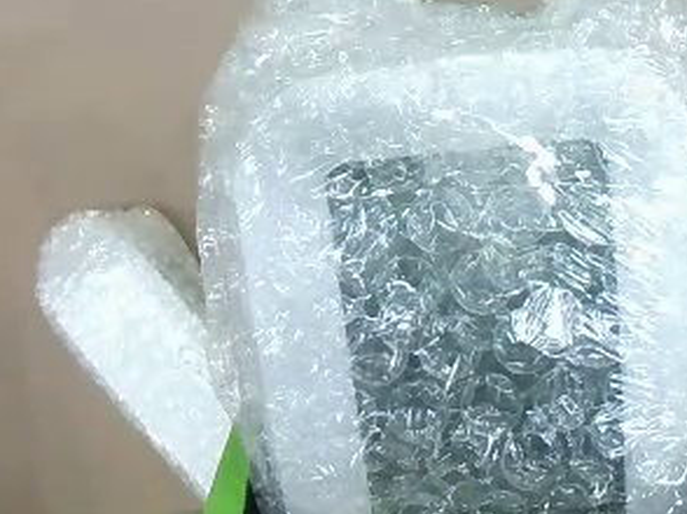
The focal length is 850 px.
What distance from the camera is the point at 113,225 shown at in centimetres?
34.2

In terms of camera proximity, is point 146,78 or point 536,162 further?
point 146,78

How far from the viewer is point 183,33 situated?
40.7cm

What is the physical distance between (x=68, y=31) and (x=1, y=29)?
0.04 m

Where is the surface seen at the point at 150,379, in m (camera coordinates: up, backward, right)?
(-0.050, -0.334, -0.078)

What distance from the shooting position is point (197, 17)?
0.41m

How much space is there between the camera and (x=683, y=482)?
0.12m

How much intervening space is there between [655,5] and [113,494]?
0.38 metres

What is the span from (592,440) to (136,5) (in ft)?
1.17

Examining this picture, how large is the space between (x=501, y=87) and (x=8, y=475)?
0.40m

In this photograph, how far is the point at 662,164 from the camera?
107 millimetres

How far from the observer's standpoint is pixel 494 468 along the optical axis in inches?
4.71

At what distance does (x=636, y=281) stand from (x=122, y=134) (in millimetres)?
341

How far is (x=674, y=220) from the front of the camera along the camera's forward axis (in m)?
0.11

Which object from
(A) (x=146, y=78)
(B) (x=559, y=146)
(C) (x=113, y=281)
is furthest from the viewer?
(A) (x=146, y=78)

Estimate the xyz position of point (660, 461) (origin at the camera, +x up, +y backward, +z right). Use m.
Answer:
(-0.032, -0.118, 0.047)

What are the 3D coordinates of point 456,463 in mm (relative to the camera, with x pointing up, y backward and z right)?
(-30, -120, 16)

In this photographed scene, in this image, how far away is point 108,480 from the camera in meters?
0.42

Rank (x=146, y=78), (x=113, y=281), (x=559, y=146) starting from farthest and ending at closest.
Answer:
(x=146, y=78)
(x=113, y=281)
(x=559, y=146)

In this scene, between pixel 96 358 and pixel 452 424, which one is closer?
pixel 452 424

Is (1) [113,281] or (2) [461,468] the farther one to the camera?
(1) [113,281]

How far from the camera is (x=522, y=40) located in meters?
0.11

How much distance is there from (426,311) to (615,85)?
0.130 ft
